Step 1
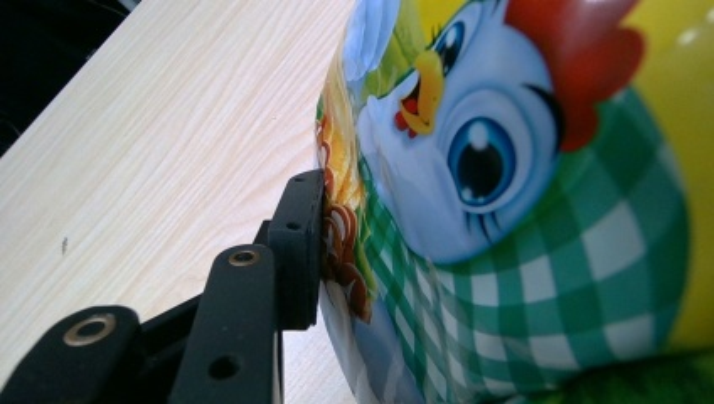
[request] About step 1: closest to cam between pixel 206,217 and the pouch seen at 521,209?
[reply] the pouch seen at 521,209
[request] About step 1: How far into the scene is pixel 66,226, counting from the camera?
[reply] 11.5 inches
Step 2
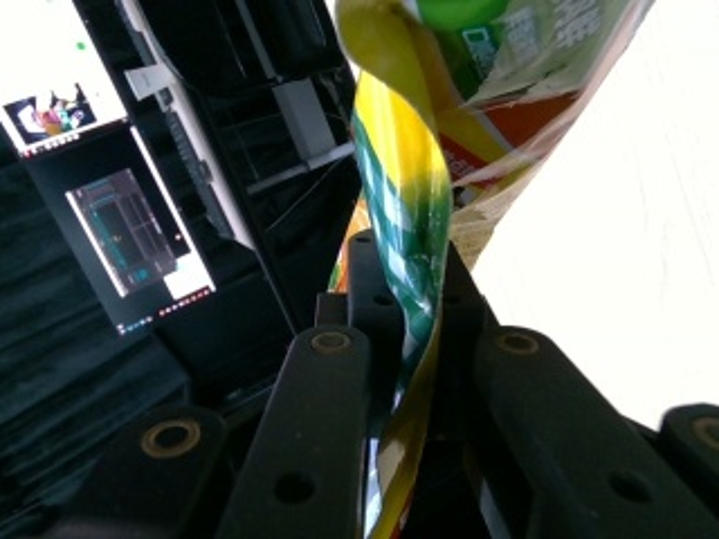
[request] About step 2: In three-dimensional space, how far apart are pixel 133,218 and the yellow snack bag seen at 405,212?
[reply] 69.0 inches
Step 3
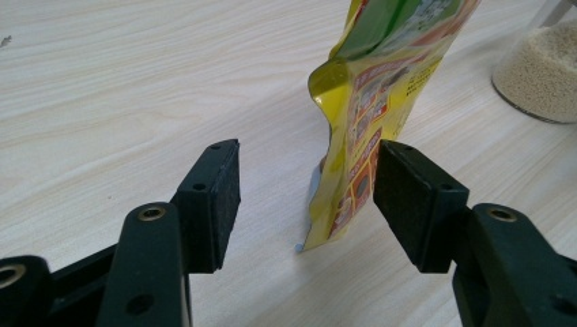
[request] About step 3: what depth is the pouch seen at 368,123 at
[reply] 4.2 inches
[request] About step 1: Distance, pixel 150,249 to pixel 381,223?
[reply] 8.6 inches
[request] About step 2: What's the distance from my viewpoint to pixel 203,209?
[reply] 69.9 inches
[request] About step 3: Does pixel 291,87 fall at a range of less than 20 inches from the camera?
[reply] yes
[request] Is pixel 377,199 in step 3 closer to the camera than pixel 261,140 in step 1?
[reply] yes
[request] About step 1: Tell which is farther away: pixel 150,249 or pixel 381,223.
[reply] pixel 150,249
